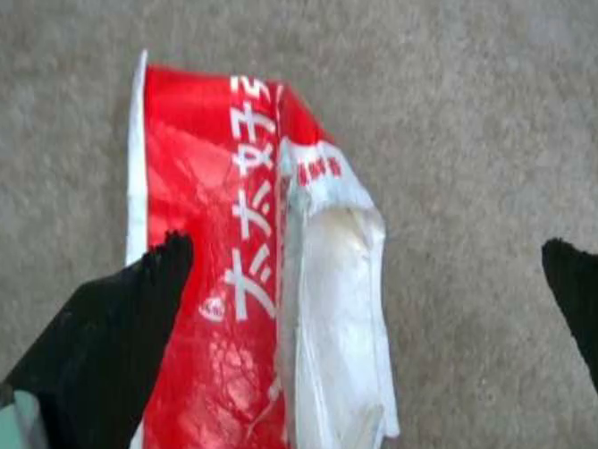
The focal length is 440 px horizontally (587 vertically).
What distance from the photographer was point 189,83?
0.188 m

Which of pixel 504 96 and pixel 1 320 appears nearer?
pixel 1 320

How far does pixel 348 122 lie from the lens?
0.214 meters

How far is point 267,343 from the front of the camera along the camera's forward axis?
16.9 cm

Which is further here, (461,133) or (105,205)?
(461,133)

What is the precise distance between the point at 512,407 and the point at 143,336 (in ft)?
0.564

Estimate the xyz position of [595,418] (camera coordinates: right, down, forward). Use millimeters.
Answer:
(148, 72, 201)

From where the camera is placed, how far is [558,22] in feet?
0.832

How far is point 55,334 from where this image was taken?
0.086 metres

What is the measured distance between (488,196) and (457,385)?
7.6cm

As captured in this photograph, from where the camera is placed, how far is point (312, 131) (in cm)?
17.9

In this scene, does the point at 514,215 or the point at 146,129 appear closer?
the point at 146,129

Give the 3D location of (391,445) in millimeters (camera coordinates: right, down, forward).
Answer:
(40, 72, 182)

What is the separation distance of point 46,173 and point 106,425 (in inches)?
4.96

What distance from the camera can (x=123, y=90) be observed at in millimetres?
197

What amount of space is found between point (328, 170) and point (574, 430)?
0.155 metres

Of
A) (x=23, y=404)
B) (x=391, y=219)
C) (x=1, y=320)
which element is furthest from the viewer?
(x=391, y=219)

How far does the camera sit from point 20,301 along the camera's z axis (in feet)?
0.563

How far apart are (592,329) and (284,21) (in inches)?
6.74

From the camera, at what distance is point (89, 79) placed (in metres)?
0.196

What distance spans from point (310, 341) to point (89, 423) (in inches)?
3.72

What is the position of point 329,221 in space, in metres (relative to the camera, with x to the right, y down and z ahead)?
(0.013, -0.001, 0.173)

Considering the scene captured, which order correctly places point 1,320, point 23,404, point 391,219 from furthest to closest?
point 391,219
point 1,320
point 23,404
